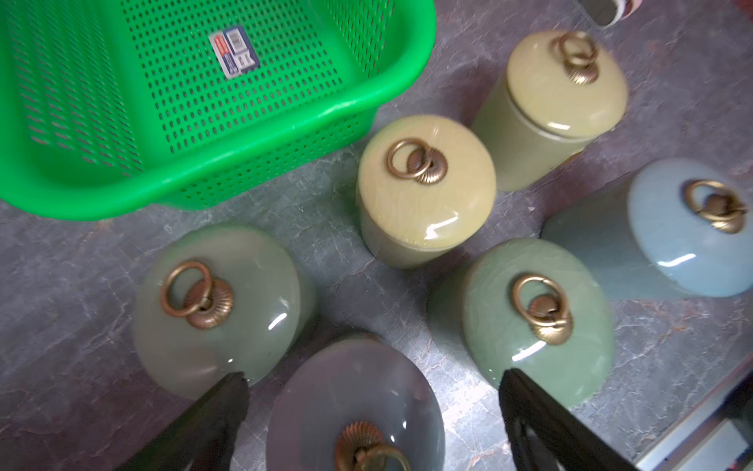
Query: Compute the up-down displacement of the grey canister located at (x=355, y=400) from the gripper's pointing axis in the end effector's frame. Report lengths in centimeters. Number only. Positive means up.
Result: -1.1
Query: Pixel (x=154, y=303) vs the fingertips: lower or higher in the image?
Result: higher
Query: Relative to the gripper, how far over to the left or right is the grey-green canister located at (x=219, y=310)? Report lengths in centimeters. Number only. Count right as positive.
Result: -6.9
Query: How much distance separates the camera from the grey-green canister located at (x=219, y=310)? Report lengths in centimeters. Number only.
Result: 11.8
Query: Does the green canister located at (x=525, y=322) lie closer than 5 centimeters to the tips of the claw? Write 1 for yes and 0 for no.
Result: 0
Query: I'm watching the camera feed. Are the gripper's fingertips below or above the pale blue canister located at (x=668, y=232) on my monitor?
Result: below
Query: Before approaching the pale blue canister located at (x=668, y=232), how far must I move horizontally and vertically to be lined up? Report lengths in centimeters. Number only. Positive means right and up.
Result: 16.4, 2.3
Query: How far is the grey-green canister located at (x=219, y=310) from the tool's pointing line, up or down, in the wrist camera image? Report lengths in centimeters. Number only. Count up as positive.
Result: 0.6
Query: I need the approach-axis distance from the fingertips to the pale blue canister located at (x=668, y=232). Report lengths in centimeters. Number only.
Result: 6.8
